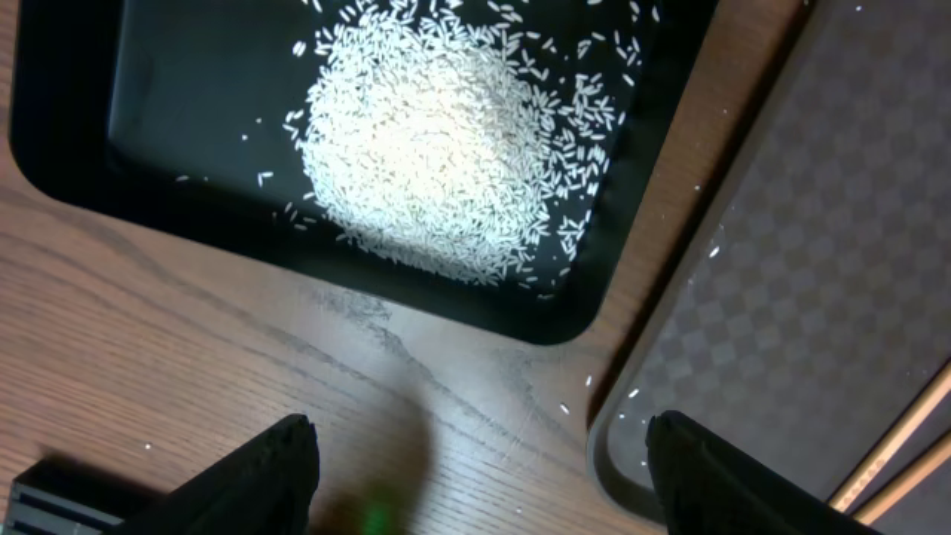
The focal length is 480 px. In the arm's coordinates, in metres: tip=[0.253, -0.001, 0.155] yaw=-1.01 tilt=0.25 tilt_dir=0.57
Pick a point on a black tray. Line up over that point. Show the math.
Black tray: at (83, 170)
Where the gripper would land: (477, 268)
Gap right in the picture ≈ -0.194 m
Gap up in the picture ≈ 0.050 m
Picture right, in the arm's axes = (cos(yaw), sin(yaw)) = (cos(-1.01), sin(-1.01)) = (0.532, -0.847)
Picture up, in the arm's axes = (-sin(yaw), cos(yaw)) = (0.847, 0.532)
Move = gap right × picture right + gap up × picture up = -0.194 × (0.532, -0.847) + 0.050 × (0.847, 0.532) = (-0.061, 0.191) m
Target = tip + move = (0.253, -0.001) + (-0.061, 0.191) = (0.192, 0.190) m
Distance to move = √((-0.061)² + 0.191²) = 0.201 m
Lined up already (within 0.02 m)? 0.201 ≥ 0.02, so no
